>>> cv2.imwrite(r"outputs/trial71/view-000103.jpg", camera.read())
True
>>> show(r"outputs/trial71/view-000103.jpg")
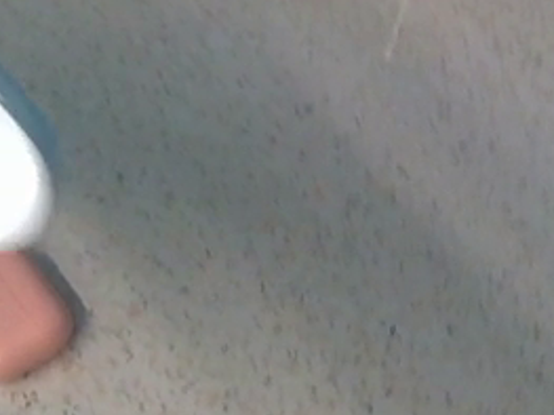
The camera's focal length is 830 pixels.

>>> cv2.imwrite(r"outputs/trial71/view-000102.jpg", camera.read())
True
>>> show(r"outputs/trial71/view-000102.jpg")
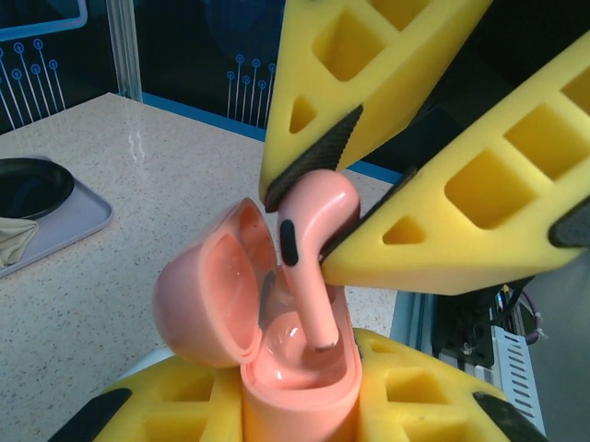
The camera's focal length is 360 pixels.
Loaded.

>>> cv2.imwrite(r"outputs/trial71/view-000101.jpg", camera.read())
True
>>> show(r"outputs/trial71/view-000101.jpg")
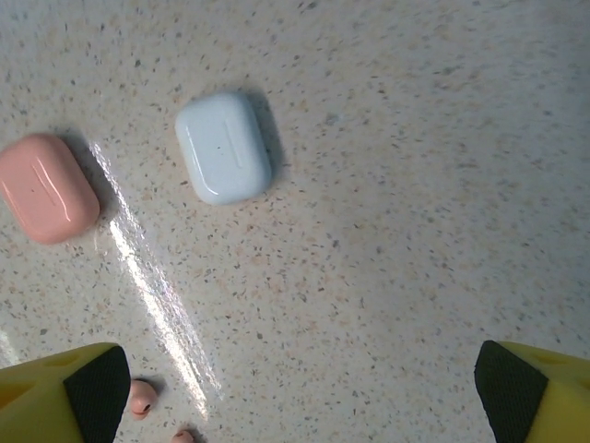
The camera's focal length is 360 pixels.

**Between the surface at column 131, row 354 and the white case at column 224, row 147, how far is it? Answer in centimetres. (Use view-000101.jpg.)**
approximately 14.4 cm

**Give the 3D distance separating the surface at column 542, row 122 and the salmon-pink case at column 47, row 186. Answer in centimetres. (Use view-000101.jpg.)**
approximately 28.1 cm

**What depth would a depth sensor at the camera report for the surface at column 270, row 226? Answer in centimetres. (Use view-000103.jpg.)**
approximately 40.3 cm

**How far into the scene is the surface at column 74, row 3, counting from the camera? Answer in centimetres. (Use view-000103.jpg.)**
approximately 49.1 cm

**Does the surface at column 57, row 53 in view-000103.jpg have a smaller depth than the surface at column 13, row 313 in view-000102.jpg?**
no

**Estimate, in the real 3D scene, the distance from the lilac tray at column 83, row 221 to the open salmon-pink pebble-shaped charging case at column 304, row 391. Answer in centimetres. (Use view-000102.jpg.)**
approximately 51.5 cm

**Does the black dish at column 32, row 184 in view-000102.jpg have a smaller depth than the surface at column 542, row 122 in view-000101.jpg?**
no

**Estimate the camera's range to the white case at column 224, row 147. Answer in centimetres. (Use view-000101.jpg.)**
approximately 19.1 cm

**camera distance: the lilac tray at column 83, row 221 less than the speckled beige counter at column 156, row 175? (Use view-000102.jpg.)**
yes

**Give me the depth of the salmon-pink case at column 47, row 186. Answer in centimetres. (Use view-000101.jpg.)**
approximately 19.5 cm

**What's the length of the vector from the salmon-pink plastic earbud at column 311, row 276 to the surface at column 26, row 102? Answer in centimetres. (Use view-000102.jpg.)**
approximately 79.1 cm

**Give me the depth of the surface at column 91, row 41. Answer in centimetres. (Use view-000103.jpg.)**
approximately 47.3 cm

